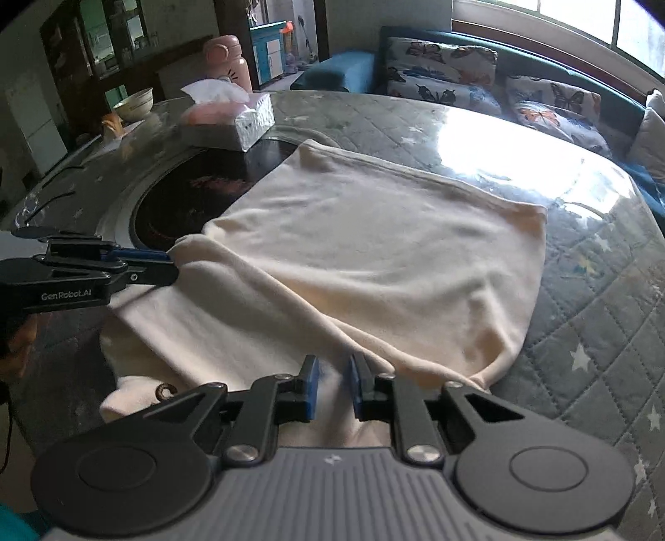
- How far off is the bowl at pixel (132, 104) from whoever took this picture?
- about 55.7 cm
- Taking point (87, 332) as the reference, how far behind it is point (278, 133) in depth?
- about 19.1 cm
- Let me check the distance from point (495, 225) to the bowl at pixel (132, 104).
- about 83.7 cm
- camera to point (570, 258) distance pls
- about 22.6 cm
- Point (554, 326) vs point (157, 51): is the first one farther from the camera? Yes or no?
- no
